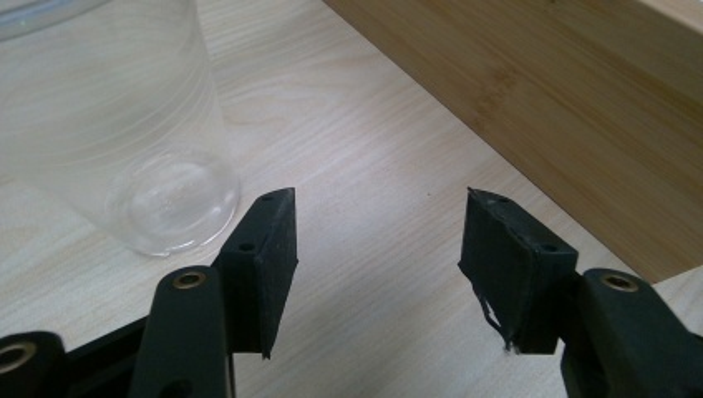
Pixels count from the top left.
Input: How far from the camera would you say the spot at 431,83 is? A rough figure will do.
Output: 17 centimetres
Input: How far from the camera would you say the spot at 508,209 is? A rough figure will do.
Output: 9 centimetres
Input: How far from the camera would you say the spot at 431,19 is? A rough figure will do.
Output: 15 centimetres
